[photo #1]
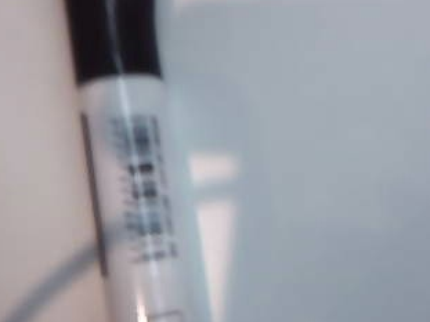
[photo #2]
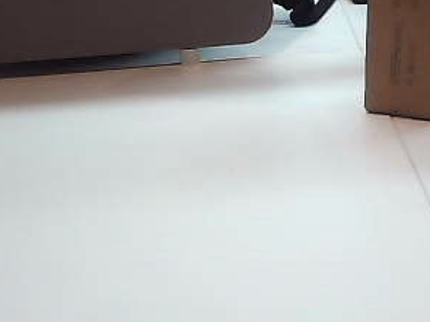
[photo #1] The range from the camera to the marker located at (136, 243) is 9.7 cm.
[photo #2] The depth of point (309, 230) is 43.0 cm.
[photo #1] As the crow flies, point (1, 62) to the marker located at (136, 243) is 4.6 cm.
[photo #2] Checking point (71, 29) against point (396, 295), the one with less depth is point (396, 295).
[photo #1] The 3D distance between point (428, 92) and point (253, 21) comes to 3.2 cm.
